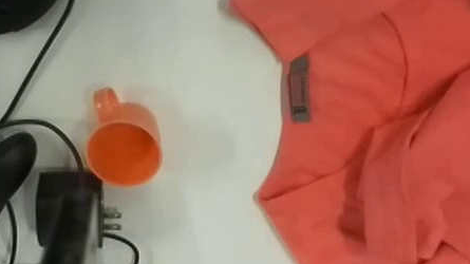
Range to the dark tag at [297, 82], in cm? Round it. 58
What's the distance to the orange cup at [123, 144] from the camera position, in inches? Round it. 24
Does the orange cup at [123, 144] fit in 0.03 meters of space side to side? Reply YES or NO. NO
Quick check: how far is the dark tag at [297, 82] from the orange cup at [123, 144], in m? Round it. 0.14
